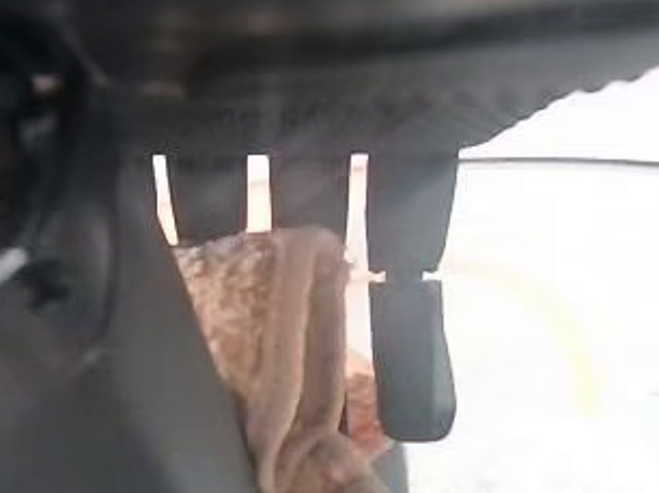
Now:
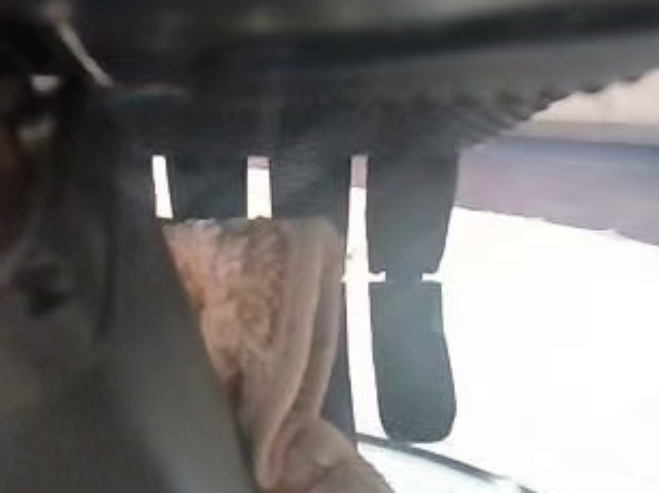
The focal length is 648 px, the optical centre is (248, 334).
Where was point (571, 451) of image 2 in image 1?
out of view
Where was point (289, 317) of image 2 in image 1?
moved
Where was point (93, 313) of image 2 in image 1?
on the gripper
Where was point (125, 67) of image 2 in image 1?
on the gripper
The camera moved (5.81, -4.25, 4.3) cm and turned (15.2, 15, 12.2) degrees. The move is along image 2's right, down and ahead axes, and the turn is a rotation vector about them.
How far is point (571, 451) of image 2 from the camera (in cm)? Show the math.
Match in image 1: out of view, so can't triangulate
Depth ≈ 56.8 cm
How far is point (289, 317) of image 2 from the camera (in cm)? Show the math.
Match in image 1: it moved, so can't triangulate
Depth ≈ 8.6 cm
